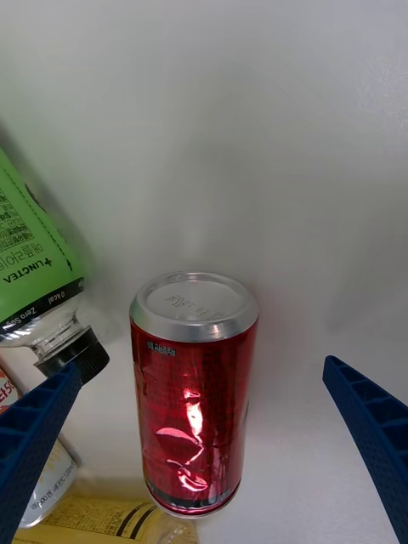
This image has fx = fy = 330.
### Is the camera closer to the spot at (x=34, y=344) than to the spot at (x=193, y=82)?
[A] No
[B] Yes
[A] No

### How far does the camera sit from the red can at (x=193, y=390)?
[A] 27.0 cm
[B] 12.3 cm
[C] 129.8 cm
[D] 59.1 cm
[B] 12.3 cm

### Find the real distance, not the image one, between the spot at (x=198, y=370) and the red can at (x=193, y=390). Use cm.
0.9 cm

